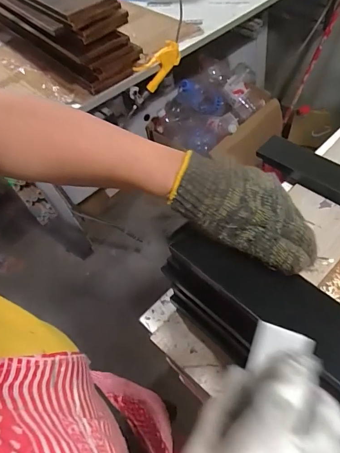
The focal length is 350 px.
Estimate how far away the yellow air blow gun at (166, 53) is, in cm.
88.4
